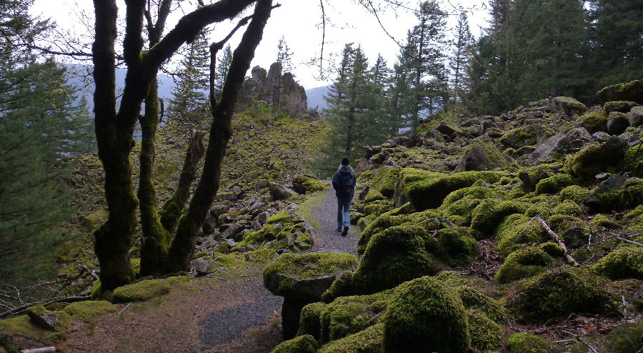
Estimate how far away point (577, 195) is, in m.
4.289
